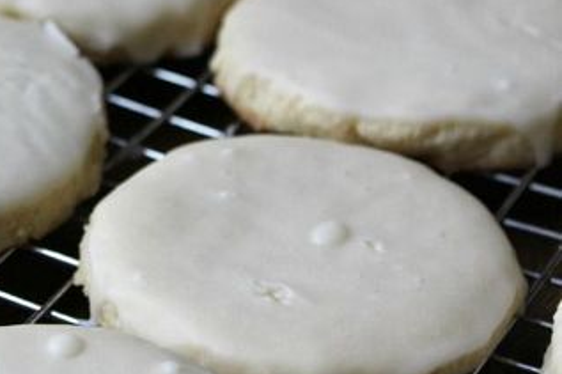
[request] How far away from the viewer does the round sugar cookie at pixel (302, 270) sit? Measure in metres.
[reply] 0.444 m
